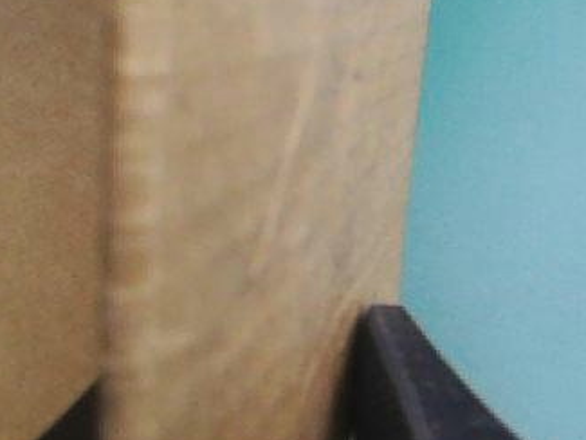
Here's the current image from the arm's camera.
From the lens, pixel x=552, y=253 is about 368 mm away.
For pixel x=485, y=368 versus pixel x=51, y=69, closer to the camera is pixel x=51, y=69.
Measured from the camera, pixel x=485, y=348 is 358 mm away.
Pixel x=462, y=284 lies at roughly 368 mm from the camera.
In camera coordinates, pixel x=509, y=271 has a depth of 368 mm.
Along the camera's viewing axis, pixel x=563, y=146 is 383 mm out.
